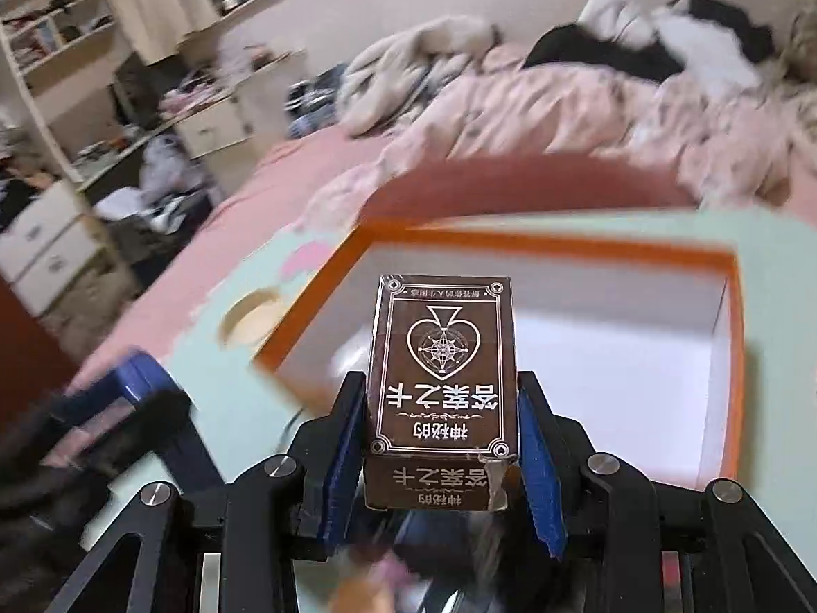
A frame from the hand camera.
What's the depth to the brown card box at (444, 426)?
~0.106 m

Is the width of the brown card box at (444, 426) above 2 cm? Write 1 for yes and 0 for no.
1

